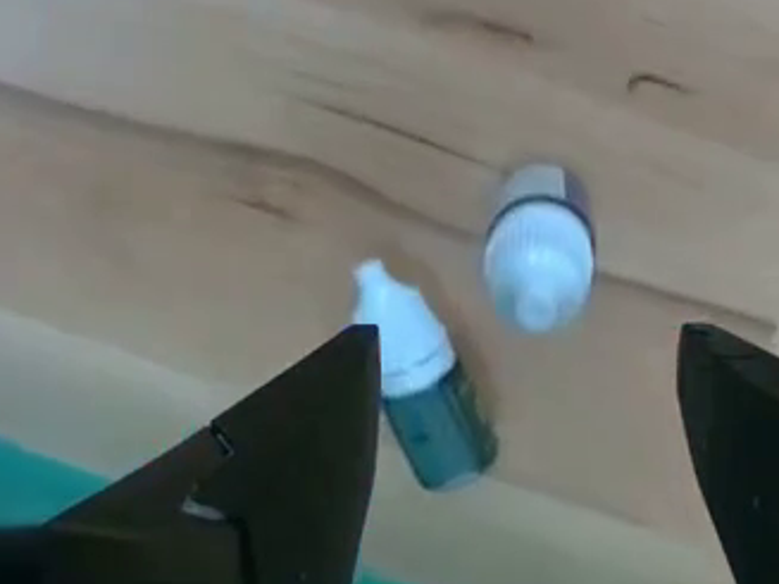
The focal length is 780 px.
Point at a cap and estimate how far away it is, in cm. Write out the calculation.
Position in the image: (406, 380)
Edges: (374, 260), (423, 387)
Size in the image = √((423 − 374)² + (387 − 260)²) = 136 px
Physical size ≈ 2.6 cm
Depth = focal length × physical size / size in the image = 780 × 2.6 / 136 = 14.9 cm
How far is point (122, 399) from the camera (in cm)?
17.8
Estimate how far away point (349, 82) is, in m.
0.150
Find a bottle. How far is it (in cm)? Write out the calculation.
Position in the image: (441, 430)
Edges: (364, 262), (467, 483)
Size in the image = √((467 − 364)² + (483 − 262)²) = 244 px
Physical size ≈ 4.9 cm
Depth = focal length × physical size / size in the image = 780 × 4.9 / 244 = 15.7 cm
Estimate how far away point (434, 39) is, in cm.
14.6
